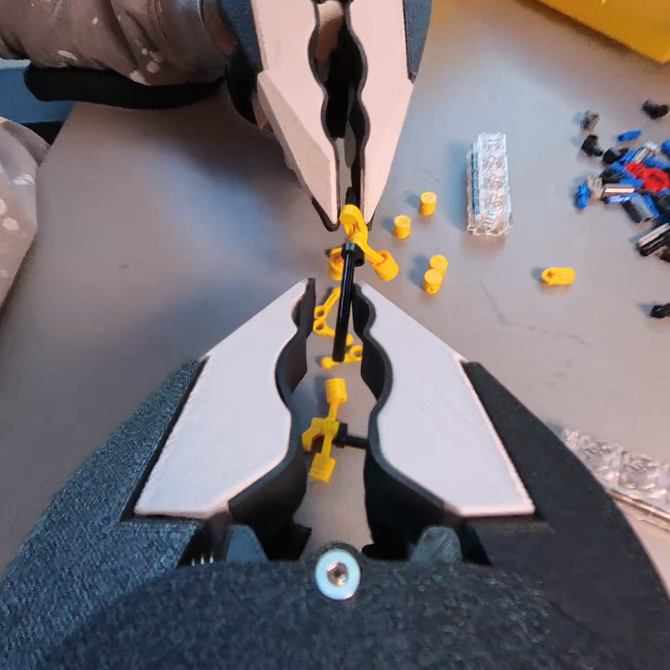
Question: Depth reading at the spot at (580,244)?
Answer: 22.0 cm

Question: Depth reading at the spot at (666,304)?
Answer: 19.4 cm

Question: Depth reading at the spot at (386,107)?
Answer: 15.7 cm

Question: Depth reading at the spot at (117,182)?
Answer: 26.7 cm

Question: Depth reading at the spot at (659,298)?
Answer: 20.2 cm

